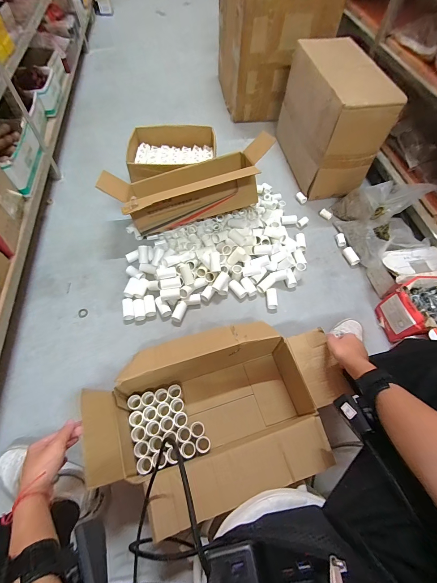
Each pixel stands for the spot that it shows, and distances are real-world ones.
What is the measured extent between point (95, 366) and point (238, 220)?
1.844 ft

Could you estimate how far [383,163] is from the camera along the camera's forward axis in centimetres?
93.9

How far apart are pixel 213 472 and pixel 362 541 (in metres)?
0.24

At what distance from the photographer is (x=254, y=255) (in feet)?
2.74

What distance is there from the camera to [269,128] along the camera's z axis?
46.58 inches

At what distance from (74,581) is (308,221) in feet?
3.18

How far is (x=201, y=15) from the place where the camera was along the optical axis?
1613 millimetres

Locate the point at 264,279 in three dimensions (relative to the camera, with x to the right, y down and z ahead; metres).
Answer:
(0.137, -0.037, 0.811)

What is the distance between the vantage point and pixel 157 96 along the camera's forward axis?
1.20m

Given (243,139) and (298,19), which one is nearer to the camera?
(298,19)

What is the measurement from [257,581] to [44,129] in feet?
4.18

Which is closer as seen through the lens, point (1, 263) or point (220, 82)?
point (1, 263)

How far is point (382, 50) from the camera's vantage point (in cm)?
85.7

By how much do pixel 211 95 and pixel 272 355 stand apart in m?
1.23

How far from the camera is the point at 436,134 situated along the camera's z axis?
824 mm

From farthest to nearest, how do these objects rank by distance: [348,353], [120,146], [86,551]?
[120,146] → [348,353] → [86,551]

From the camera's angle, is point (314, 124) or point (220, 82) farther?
point (220, 82)

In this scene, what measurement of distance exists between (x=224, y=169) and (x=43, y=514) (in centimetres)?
88.9

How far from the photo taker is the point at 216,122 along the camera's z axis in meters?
1.19

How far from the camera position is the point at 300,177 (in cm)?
101.7

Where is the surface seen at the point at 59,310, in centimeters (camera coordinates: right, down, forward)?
(-43.9, 5.4, 75.3)

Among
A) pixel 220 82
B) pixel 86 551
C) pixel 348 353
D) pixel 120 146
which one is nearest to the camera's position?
pixel 86 551

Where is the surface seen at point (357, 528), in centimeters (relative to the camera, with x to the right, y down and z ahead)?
(15.8, 27.0, 31.1)
